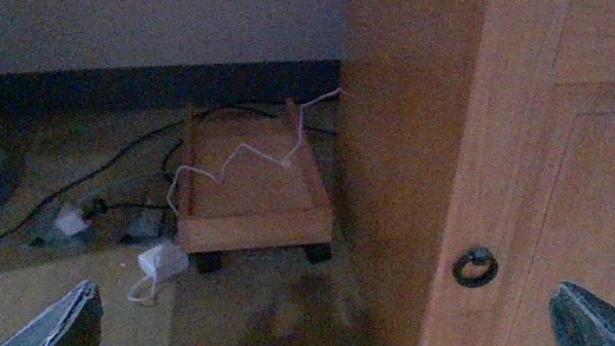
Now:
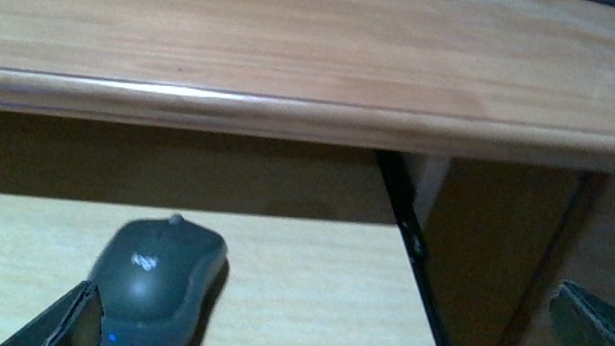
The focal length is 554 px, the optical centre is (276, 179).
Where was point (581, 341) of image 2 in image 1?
on the gripper
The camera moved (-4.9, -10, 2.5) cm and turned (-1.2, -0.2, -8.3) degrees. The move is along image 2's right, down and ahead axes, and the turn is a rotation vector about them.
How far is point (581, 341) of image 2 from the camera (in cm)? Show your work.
Same point in image 1: it moves with the camera, so can't triangulate
Estimated depth ≈ 9.2 cm
